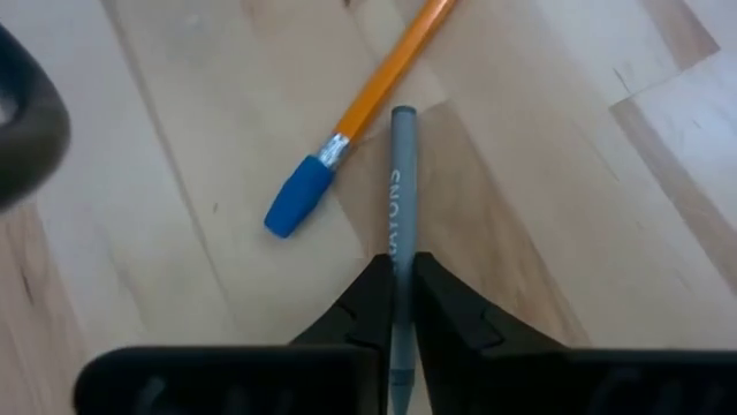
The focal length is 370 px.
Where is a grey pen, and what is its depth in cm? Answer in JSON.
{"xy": [397, 390], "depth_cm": 8.2}
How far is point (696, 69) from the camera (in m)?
0.085
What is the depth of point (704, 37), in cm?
8.5
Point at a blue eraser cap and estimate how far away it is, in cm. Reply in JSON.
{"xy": [305, 186], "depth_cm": 8.2}
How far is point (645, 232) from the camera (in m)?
0.083
